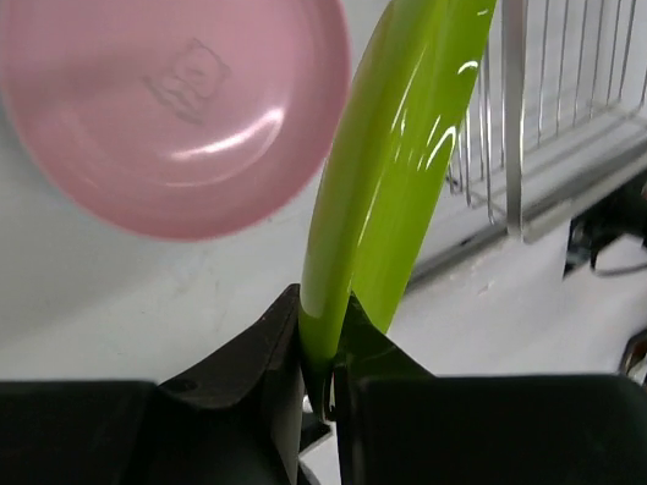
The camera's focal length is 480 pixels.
Give a pixel on a pink plate, and its distance along the optical axis in inches. If it isn't there, say 'can't see it'. column 163, row 78, 11 in
